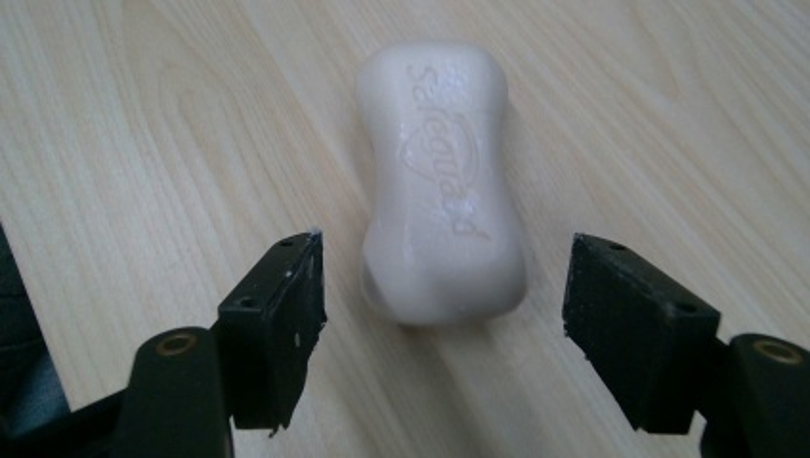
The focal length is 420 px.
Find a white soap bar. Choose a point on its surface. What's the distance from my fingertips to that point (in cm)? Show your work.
Where the fingertips would meet: pixel (437, 252), depth: about 11.2 cm
White soap bar: pixel (442, 275), depth: about 11.5 cm
Forward = object depth - fingertip depth = 11.5 - 11.2 = 0.3 cm
Right of the fingertips: about 0.2 cm
Down from the fingertips: about 0.7 cm
Distance = sqrt(forward^2 + right^2 + down^2) = sqrt(0.3^2 + 0.2^2 + 0.7^2) = 0.8 cm
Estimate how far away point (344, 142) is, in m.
0.155
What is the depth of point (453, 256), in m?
0.115
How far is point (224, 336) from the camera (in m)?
0.067
